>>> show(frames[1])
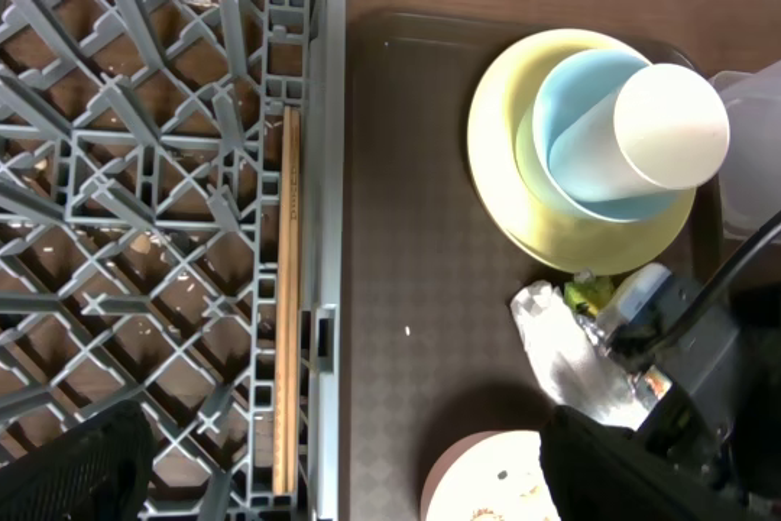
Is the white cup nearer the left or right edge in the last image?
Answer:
right
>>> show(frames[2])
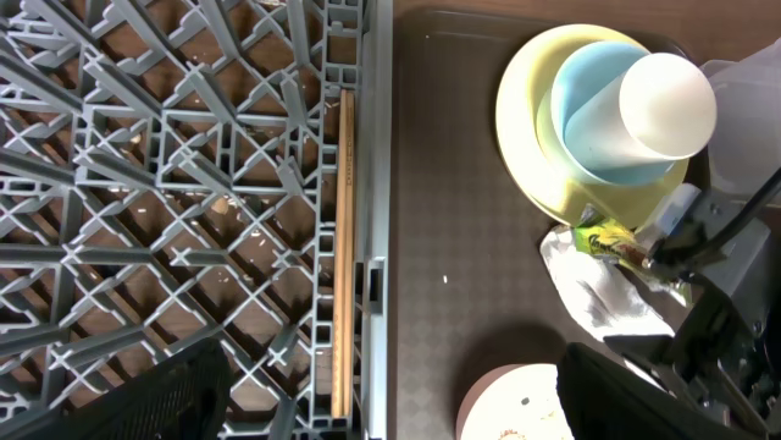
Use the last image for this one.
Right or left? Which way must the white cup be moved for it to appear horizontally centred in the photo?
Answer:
left
